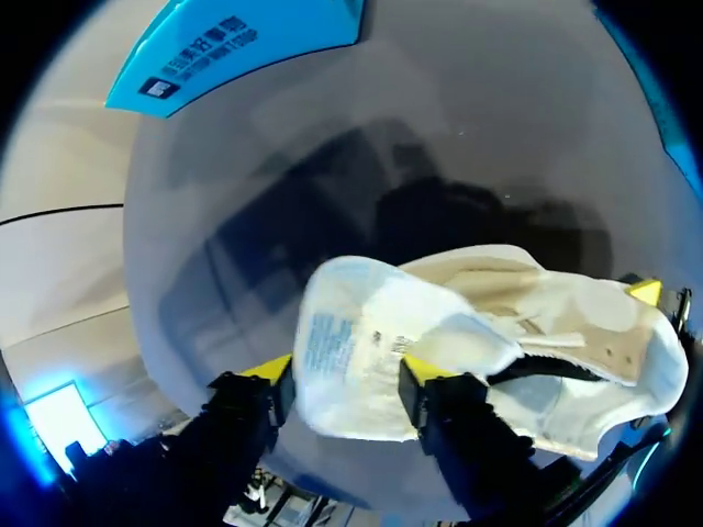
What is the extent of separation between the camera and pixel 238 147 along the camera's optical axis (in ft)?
0.652

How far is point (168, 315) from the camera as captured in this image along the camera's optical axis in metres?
0.301

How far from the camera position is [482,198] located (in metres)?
0.139

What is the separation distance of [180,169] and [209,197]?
0.312 feet

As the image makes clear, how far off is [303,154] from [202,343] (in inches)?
11.04

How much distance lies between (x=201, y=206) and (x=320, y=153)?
0.163 meters

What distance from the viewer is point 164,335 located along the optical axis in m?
0.325

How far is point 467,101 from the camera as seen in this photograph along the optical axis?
12.7 centimetres

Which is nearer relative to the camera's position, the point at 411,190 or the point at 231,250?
the point at 411,190

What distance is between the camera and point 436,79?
0.130 meters

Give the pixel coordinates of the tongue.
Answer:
(363,347)

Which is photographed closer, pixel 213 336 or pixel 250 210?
pixel 250 210

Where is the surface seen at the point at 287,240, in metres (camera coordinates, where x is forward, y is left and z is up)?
(0.194, 0.054, 0.024)

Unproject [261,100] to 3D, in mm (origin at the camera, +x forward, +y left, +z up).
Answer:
(182, 91, 175)

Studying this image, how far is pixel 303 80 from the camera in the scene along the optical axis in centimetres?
16.5

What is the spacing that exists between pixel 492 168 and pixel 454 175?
0.031m

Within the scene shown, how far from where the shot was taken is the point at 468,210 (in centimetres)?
14.4

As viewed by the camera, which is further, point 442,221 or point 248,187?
point 248,187
